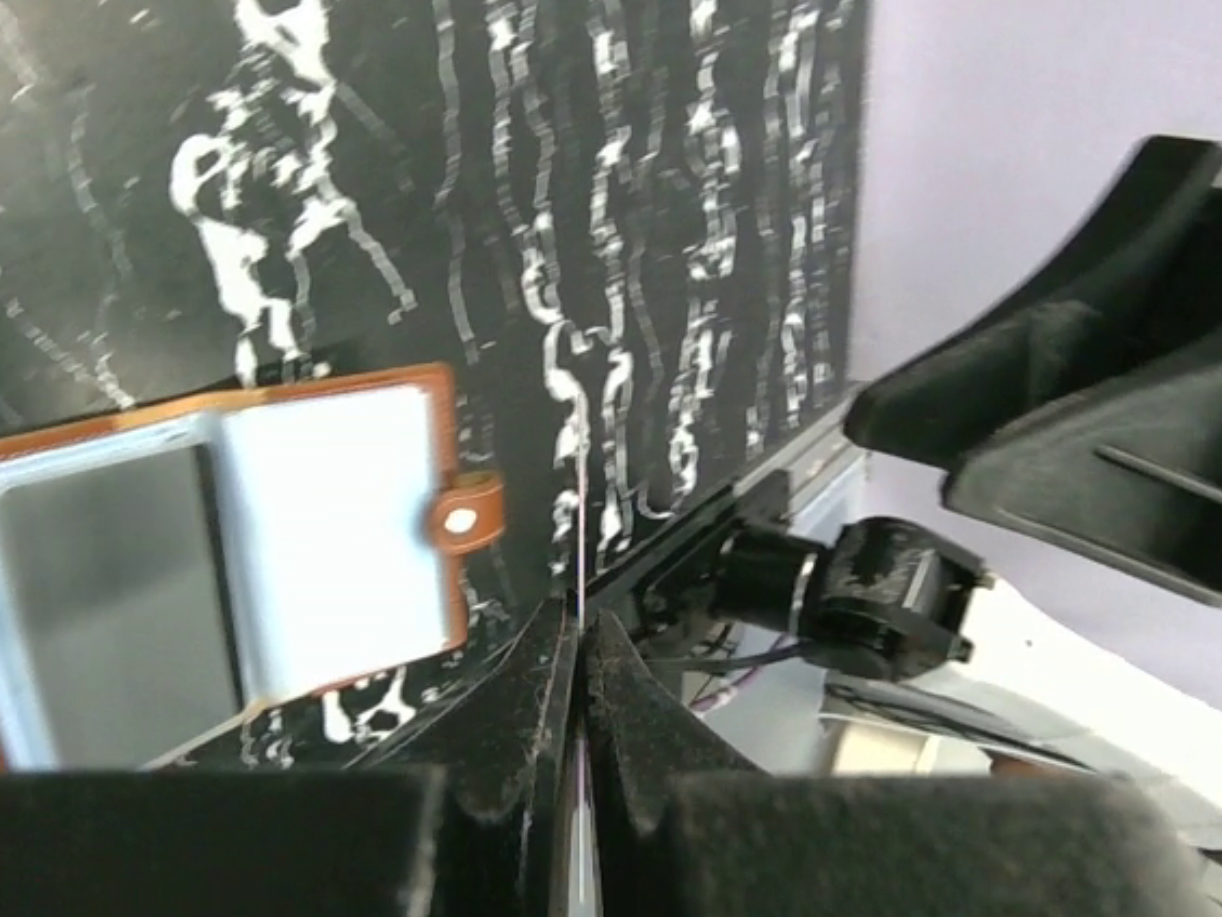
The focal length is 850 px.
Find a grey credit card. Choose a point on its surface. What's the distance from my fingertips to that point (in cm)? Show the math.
Where the fingertips would meet: pixel (579, 615), depth ≈ 14.9 cm
Grey credit card: pixel (109, 550), depth ≈ 21.2 cm
Forward = object depth - fingertip depth = 21.2 - 14.9 = 6.3 cm
Right of the fingertips ≈ -11.9 cm
Down from the fingertips ≈ -0.8 cm
Straight-line distance = sqrt(forward^2 + right^2 + down^2) = sqrt(6.3^2 + (-11.9)^2 + (-0.8)^2) = 13.5 cm
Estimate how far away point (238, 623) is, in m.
0.249
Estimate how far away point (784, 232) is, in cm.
53.6
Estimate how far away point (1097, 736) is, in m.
0.444
